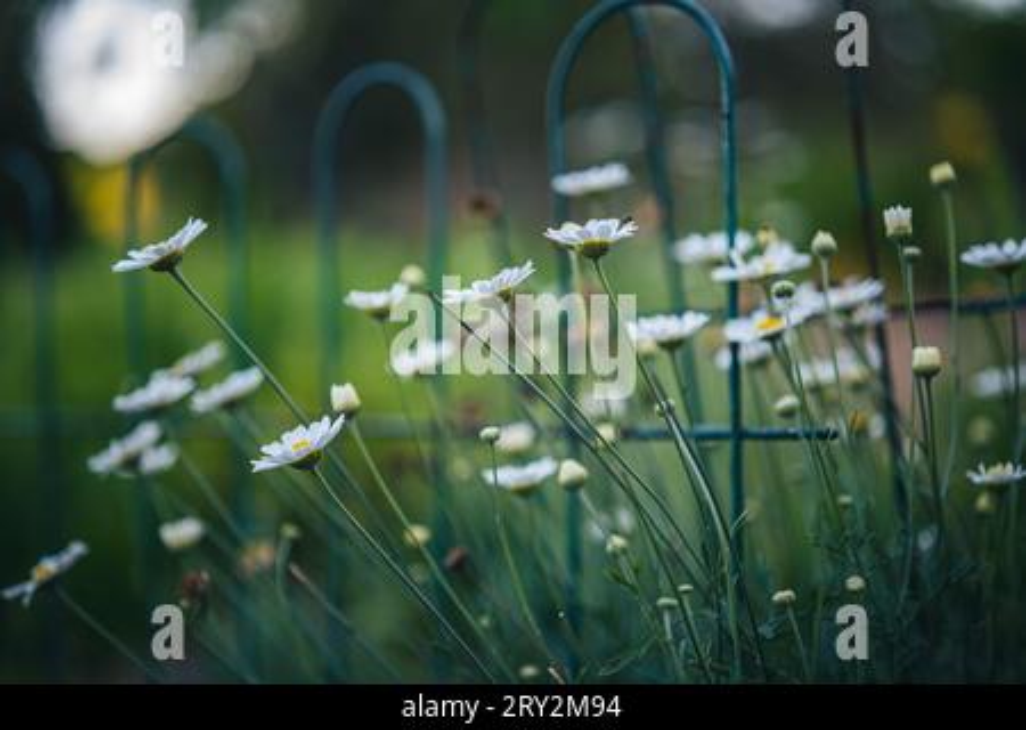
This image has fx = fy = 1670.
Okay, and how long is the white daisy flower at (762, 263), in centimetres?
4.3 cm

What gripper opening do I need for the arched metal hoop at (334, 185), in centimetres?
8.6 cm

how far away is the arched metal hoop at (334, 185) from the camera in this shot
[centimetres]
107.4 cm

